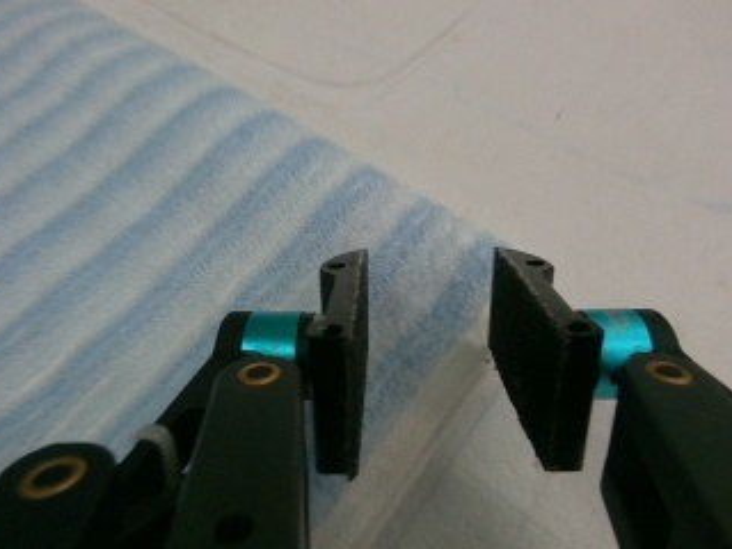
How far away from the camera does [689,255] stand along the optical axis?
0.454 feet

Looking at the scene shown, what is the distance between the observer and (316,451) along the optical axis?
0.078m

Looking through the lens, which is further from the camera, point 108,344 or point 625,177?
point 625,177

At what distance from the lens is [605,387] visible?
0.238ft

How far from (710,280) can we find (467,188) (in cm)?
7.2

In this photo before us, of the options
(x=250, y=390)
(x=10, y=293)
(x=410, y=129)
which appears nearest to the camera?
(x=250, y=390)

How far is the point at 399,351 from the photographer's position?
12.6 cm

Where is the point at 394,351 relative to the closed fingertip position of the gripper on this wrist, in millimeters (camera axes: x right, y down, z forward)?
(-5, 13, 14)

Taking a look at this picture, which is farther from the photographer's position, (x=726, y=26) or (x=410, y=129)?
(x=726, y=26)

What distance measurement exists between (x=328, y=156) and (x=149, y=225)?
5.9 centimetres

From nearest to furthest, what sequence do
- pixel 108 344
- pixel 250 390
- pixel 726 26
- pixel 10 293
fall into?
1. pixel 250 390
2. pixel 108 344
3. pixel 10 293
4. pixel 726 26

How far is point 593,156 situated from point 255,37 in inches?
5.43

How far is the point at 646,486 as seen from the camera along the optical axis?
61mm

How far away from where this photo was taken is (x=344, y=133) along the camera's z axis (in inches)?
6.66

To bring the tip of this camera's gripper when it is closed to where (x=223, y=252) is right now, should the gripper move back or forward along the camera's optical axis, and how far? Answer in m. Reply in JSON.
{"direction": "forward", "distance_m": 0.023}

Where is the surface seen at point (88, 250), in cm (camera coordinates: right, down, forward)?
(-8.1, -0.7, 14.7)

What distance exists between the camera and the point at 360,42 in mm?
196

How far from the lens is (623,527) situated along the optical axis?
6.6 cm

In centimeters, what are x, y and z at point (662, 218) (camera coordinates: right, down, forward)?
(8.9, -1.7, 14.6)

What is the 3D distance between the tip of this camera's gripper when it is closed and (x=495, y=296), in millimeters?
19

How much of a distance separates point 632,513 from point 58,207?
168 millimetres

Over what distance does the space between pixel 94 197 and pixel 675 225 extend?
6.97 inches

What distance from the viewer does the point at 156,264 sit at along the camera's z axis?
143 millimetres

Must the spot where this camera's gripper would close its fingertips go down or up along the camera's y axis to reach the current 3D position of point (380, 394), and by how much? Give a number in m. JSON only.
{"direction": "down", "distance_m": 0.023}

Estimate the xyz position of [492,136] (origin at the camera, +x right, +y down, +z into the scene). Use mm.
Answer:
(43, -47, 166)

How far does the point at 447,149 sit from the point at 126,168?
0.343 ft

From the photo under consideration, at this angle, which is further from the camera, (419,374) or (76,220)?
(76,220)
